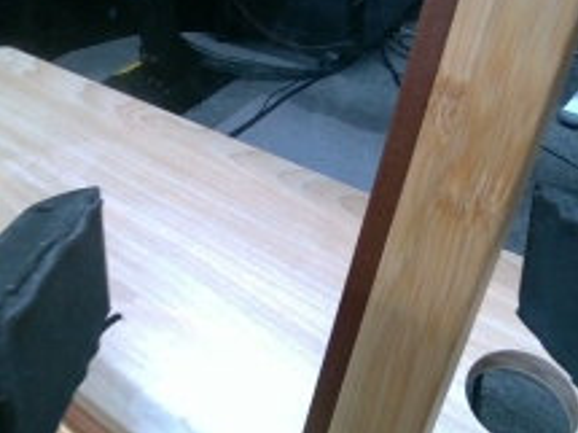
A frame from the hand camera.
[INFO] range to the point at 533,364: 296 millimeters
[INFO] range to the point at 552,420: 279 millimeters
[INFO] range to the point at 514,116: 96 millimeters
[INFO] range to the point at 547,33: 91 millimeters
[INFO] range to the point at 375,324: 117 millimeters
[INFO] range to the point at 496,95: 96 millimeters
